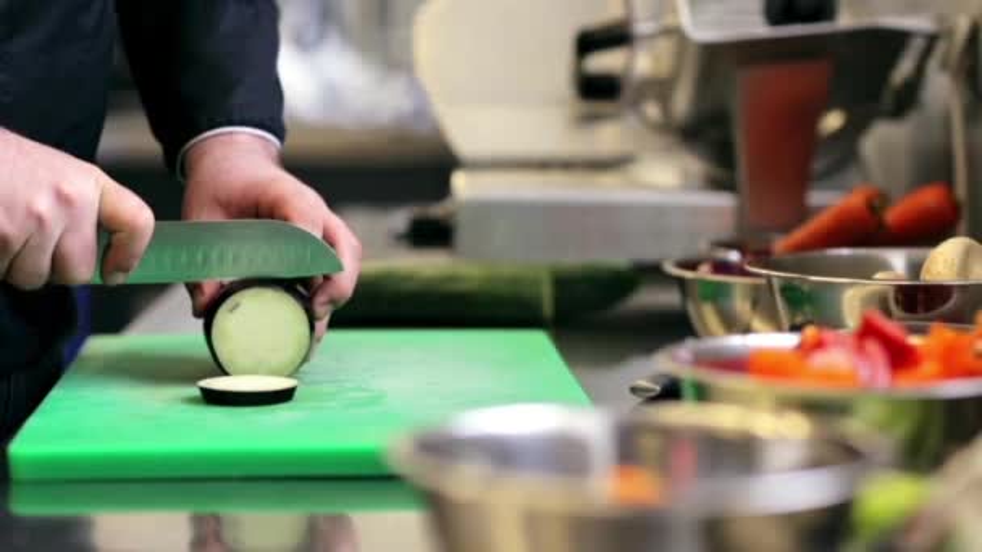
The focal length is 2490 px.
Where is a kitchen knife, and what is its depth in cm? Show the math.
Location: (226, 252)
Edges: (97, 255), (333, 252)
Size in the image = √((333 - 97)² + (255 - 252)²) = 236 px
Physical size ≈ 16.7 cm
Depth = focal length · physical size / size in the image = 2490 · 16.7 / 236 = 176.2 cm
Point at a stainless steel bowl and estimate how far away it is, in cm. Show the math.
Location: (722, 299)
Edges: (663, 270), (780, 326)
Size in the image = √((780 - 663)² + (326 - 270)²) = 130 px
Physical size ≈ 9.3 cm
Depth = focal length · physical size / size in the image = 2490 · 9.3 / 130 = 178.1 cm
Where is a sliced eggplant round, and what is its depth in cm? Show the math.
Location: (260, 328)
Edges: (205, 334), (312, 323)
Size in the image = √((312 - 205)² + (334 - 323)²) = 108 px
Physical size ≈ 7.5 cm
Depth = focal length · physical size / size in the image = 2490 · 7.5 / 108 = 172.9 cm
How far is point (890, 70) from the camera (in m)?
2.259
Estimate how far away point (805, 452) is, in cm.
113.9
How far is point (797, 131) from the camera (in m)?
2.246
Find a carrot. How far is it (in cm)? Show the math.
Location: (839, 223)
Edges: (774, 252), (885, 200)
Size in the image = √((885 - 774)² + (252 - 200)²) = 123 px
Physical size ≈ 9.6 cm
Depth = focal length · physical size / size in the image = 2490 · 9.6 / 123 = 194.3 cm
